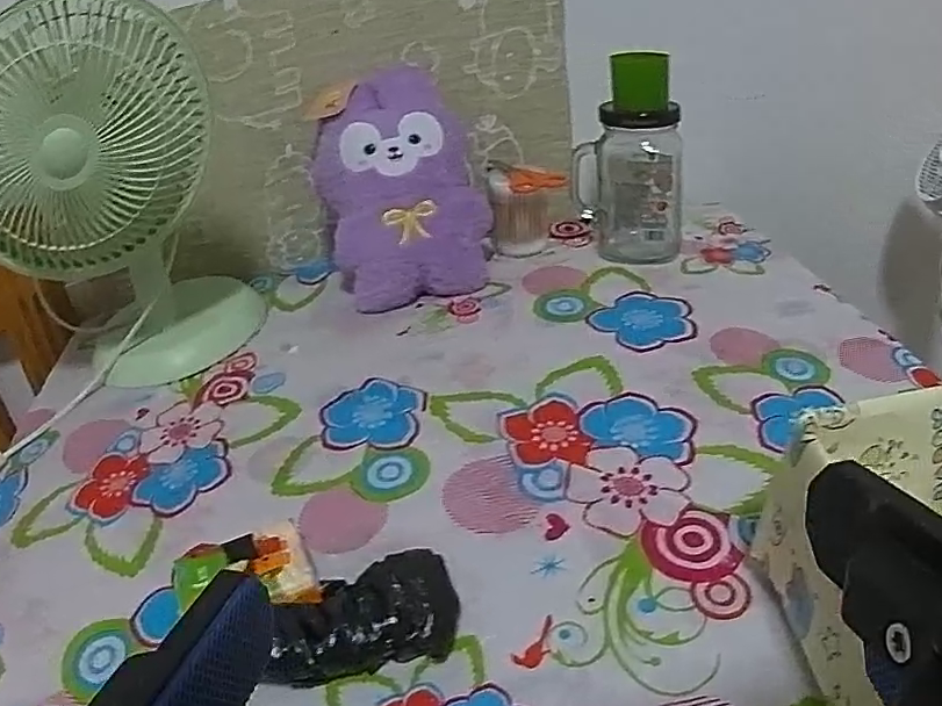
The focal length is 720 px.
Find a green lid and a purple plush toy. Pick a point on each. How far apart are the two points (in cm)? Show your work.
Green lid: at (640, 79), depth ≈ 56.6 cm
Purple plush toy: at (401, 196), depth ≈ 57.2 cm
Offset in the image plane ≈ 22.4 cm
Depth offset = 57.2 - 56.6 = 0.6 cm
Total distance = sqrt(offset in the image plane^2 + depth offset^2) = sqrt(22.4^2 + 0.6^2) = 22.4 cm
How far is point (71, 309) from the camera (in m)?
0.63
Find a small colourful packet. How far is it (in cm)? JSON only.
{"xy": [273, 556], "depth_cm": 32.7}
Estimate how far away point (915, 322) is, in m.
0.99
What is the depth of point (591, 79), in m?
0.69
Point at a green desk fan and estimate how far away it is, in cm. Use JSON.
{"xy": [76, 167], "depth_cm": 37.8}
